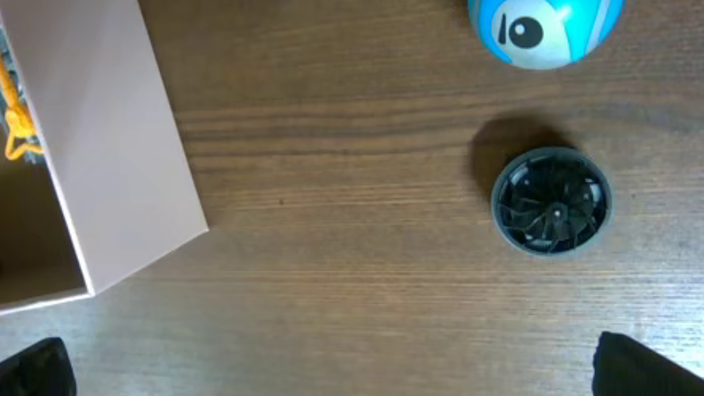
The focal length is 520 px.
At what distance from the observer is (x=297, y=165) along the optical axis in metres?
0.29

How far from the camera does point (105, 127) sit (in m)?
0.23

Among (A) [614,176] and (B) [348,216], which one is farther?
(B) [348,216]

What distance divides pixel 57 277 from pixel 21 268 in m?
0.10

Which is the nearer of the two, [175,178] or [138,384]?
[175,178]

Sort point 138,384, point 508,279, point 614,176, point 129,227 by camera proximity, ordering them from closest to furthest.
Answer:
point 129,227, point 614,176, point 508,279, point 138,384

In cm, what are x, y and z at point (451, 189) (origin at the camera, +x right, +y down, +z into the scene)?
(5.1, -0.5, 27.4)

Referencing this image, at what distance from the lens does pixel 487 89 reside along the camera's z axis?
0.26 metres

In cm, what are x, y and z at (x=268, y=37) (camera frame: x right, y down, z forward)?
(-4.6, -8.8, 27.5)

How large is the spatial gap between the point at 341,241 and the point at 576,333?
132 mm

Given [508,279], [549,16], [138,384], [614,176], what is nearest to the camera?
[549,16]

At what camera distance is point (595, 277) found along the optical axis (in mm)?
269

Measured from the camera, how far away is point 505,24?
0.20 m

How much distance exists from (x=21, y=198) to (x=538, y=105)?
12.85 inches

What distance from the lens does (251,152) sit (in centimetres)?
29.2

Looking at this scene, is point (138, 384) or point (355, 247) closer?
point (355, 247)

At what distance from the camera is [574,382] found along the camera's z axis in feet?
0.93

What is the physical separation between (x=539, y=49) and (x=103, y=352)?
329 millimetres

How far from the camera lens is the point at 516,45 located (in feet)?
0.68

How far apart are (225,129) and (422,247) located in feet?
0.42

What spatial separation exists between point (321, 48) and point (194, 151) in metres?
0.10

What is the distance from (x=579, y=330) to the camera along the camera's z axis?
0.908 feet

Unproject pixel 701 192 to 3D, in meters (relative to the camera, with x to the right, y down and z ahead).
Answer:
(0.163, -0.003, 0.250)
